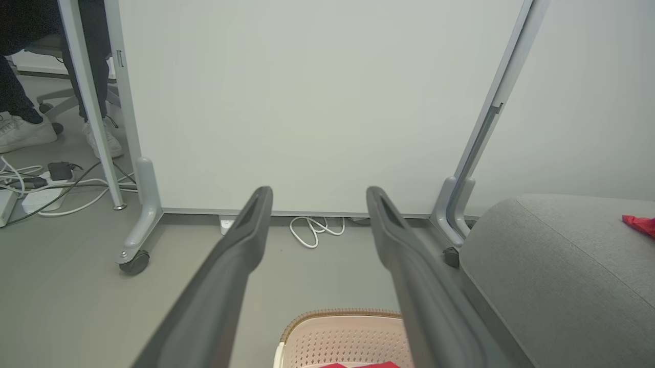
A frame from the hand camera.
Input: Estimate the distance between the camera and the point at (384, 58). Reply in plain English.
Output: Roughly 64.2 cm.
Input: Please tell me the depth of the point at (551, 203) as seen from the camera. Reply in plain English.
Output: Estimated at 52.7 cm.
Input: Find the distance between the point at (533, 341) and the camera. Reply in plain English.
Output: Close to 44.2 cm.
